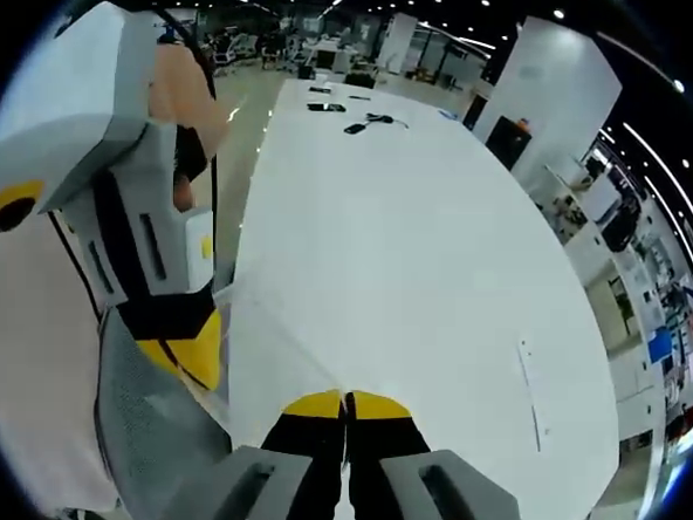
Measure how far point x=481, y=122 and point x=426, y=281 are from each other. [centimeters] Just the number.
322.3
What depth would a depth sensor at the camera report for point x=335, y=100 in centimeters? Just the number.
106.4
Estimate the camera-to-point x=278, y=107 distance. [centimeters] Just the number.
88.6
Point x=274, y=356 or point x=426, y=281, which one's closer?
point x=274, y=356
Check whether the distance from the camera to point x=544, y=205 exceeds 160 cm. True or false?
true
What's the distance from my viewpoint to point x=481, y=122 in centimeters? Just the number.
254.4
